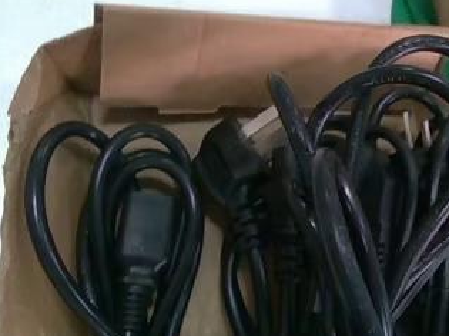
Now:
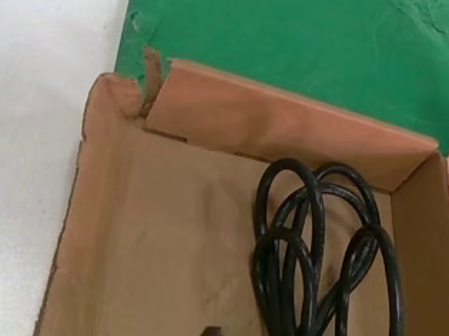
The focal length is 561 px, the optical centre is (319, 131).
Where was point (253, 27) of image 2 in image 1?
out of view
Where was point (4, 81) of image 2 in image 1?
out of view
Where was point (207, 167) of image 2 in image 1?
out of view
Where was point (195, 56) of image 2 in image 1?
out of view
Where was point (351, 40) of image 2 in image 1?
out of view
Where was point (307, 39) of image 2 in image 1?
out of view
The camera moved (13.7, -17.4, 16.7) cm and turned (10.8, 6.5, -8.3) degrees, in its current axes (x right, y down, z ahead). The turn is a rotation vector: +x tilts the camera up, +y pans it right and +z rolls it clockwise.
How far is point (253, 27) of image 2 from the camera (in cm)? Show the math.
Match in image 1: out of view, so can't triangulate
Depth by eye ≈ 39.4 cm
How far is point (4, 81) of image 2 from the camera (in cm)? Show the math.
Match in image 1: out of view, so can't triangulate
Depth by eye ≈ 29.5 cm
